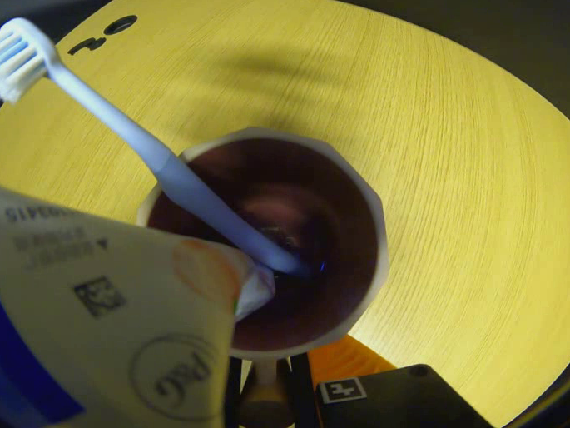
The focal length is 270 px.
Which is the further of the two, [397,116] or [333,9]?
[333,9]

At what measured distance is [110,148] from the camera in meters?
0.180

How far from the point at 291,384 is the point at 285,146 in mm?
87

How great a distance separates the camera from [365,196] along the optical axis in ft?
0.257

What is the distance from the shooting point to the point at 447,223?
0.585 ft

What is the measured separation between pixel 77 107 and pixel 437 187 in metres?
0.343

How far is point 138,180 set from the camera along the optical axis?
0.579 feet

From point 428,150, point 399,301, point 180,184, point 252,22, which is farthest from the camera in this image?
point 252,22

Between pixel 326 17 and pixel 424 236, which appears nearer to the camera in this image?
pixel 424 236

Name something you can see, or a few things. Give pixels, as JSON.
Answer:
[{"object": "cup", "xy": [364, 222]}, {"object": "toothpaste", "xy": [77, 305]}, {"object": "toothbrush", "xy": [127, 129]}]

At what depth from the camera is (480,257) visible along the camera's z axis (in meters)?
0.174

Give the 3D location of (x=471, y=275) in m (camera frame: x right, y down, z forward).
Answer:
(0.151, 0.059, 0.172)

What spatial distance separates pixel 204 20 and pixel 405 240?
320 millimetres

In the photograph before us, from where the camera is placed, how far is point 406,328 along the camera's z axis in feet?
0.537

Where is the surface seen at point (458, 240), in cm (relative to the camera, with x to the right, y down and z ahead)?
(13.7, 2.6, 17.6)

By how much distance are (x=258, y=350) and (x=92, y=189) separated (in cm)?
18.8

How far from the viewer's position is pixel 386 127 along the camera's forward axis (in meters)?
0.192

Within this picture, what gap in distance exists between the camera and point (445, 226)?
0.178 meters
